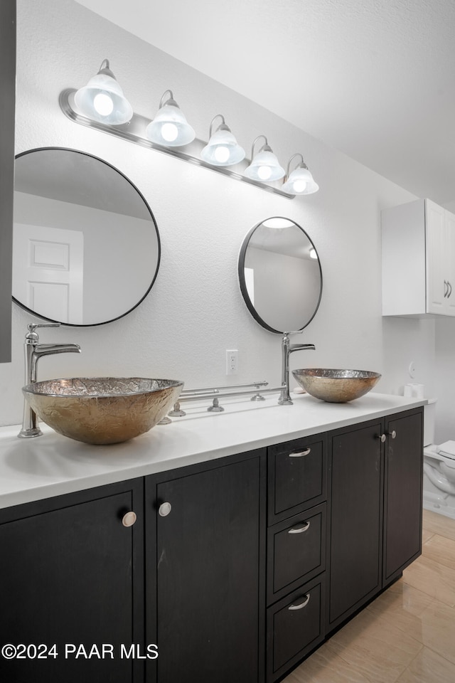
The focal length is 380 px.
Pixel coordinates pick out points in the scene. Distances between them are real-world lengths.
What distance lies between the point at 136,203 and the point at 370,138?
5.48ft

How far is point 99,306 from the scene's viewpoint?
140 cm

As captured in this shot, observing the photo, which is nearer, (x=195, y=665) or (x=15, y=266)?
(x=195, y=665)

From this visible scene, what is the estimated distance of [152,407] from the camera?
992 mm

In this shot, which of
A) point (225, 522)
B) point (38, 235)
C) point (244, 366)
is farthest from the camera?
point (244, 366)

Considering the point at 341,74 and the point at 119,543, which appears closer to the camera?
the point at 119,543

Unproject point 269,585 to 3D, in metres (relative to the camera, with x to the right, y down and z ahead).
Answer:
(0.13, 0.76, 1.18)

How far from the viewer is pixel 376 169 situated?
2.75 meters

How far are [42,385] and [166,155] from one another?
108 cm

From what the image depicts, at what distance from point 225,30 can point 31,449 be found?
174cm

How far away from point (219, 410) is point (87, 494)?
30.2 inches

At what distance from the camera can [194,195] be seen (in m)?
1.72

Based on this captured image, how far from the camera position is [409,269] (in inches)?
104

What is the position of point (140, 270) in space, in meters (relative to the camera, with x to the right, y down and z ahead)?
(-0.34, -0.28, 1.50)

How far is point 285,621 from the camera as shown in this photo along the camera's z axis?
1242mm

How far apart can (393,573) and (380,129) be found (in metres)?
2.39

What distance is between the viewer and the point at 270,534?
1.18 meters

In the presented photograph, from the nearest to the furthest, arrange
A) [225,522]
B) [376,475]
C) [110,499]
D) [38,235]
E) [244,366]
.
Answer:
[110,499]
[225,522]
[38,235]
[376,475]
[244,366]

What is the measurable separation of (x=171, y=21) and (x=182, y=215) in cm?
73

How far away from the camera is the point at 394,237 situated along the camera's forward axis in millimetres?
2730

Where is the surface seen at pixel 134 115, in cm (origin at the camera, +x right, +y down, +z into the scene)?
(-37, -89, 150)

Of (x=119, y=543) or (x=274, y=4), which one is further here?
(x=274, y=4)

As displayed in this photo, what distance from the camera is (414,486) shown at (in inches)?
72.4
